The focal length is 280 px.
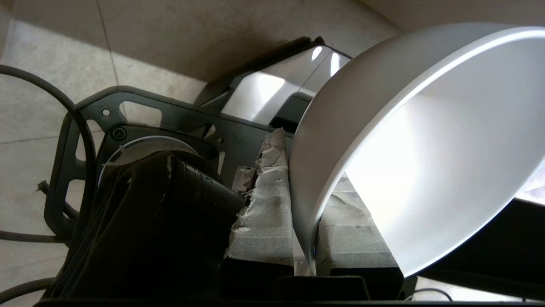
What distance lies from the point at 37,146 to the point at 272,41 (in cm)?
59.5

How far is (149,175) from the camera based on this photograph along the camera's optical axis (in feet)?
0.36

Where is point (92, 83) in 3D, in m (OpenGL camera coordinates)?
(-0.402, 0.162, -0.609)

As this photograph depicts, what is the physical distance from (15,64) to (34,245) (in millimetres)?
456

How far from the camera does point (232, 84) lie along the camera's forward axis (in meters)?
0.50

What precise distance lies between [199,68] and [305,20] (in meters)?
0.29

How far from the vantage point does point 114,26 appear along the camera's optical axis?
578 millimetres

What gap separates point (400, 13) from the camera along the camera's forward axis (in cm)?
68.2

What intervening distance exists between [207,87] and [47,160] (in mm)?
403

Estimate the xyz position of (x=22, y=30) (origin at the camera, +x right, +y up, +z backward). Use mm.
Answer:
(-484, 243, -531)

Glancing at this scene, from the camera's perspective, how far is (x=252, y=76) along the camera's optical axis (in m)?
0.50

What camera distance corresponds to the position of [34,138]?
0.60m

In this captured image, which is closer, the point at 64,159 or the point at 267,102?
the point at 64,159

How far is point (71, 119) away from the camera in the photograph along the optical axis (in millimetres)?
220

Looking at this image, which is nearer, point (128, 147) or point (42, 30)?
point (128, 147)

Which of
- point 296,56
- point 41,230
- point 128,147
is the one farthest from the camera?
point 41,230

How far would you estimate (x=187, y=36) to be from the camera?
0.63 m

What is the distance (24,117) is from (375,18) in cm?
87.4

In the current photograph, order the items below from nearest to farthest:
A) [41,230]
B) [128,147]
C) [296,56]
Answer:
[128,147] → [296,56] → [41,230]

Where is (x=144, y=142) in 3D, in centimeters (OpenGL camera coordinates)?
(-10.5, 1.1, -22.5)

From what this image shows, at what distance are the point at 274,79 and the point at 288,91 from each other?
3.4 centimetres

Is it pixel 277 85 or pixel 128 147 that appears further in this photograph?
pixel 277 85

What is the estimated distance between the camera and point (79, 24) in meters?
0.56
